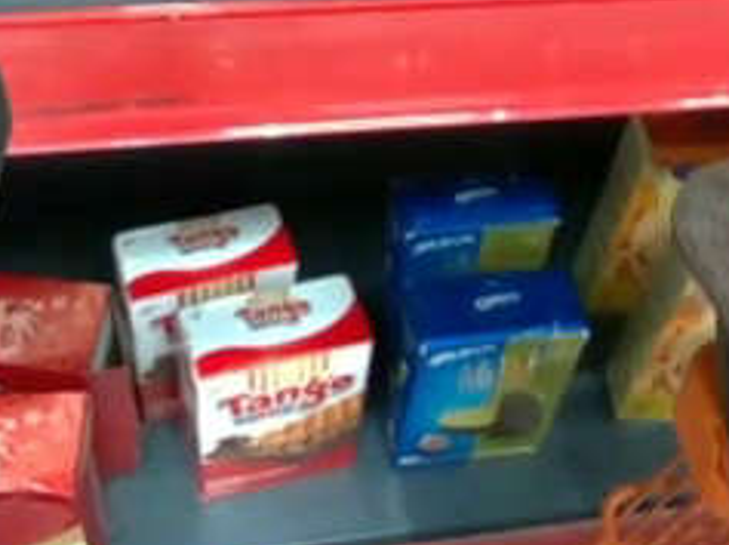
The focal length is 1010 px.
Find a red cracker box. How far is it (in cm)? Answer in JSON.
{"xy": [281, 340], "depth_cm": 56.1}
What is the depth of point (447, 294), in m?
0.60
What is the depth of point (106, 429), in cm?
61.0
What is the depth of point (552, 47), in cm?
31.2
